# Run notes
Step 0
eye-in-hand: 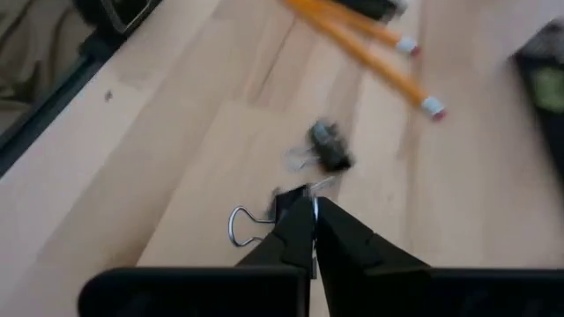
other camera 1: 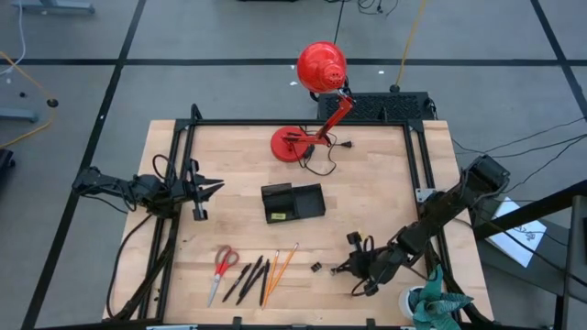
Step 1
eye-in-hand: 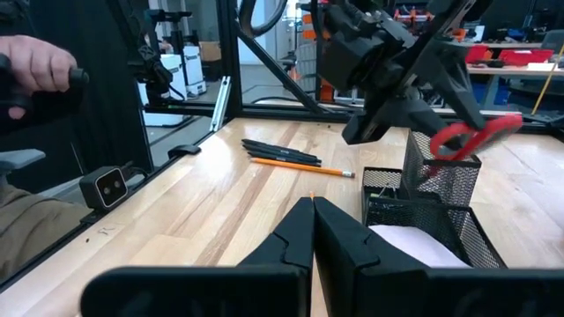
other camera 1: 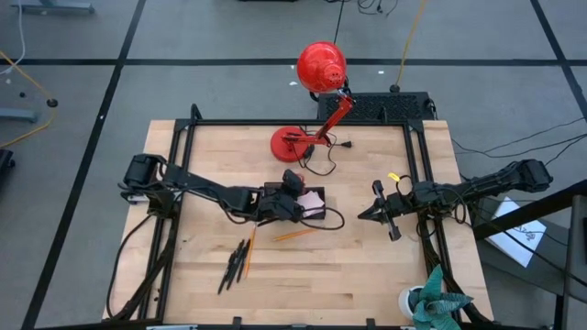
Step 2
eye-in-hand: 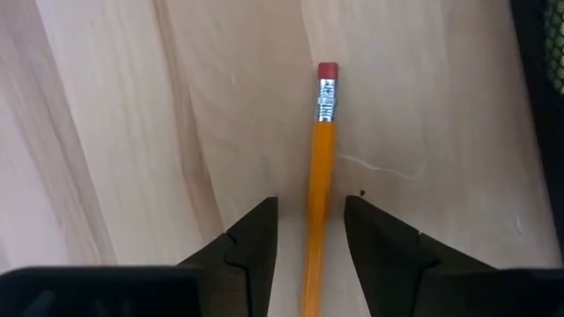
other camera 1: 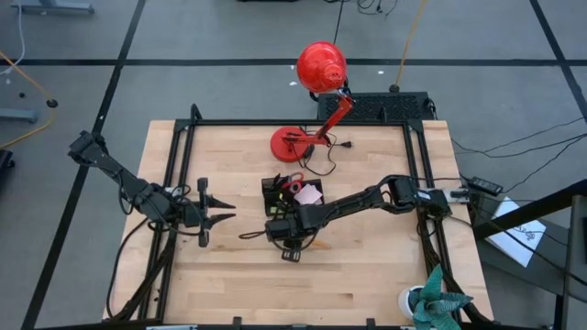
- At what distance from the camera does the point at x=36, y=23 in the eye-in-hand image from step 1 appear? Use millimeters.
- Approx. 1566 millimetres.
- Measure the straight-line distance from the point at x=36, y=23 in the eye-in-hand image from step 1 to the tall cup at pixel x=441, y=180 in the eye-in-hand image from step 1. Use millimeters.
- Approx. 2129 millimetres.
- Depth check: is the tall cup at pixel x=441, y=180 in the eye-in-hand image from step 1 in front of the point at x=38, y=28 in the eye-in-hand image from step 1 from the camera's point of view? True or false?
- True.
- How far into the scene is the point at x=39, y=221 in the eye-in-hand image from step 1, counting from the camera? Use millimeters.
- Approx. 723 millimetres.
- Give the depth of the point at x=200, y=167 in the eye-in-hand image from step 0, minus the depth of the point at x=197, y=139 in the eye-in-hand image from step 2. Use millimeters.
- 67 millimetres.
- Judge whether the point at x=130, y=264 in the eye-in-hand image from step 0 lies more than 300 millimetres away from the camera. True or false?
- False.
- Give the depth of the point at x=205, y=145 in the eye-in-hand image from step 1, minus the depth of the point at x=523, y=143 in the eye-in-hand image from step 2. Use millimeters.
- 474 millimetres.
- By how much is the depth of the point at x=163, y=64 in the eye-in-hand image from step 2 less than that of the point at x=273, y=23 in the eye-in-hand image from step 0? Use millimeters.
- 140 millimetres.
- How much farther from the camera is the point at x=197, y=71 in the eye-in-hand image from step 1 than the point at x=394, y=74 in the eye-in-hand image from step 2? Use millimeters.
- 3504 millimetres.
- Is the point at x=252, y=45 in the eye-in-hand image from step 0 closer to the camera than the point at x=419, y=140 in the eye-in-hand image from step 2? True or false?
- False.
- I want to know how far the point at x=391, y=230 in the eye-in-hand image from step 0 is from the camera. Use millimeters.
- Approx. 171 millimetres.
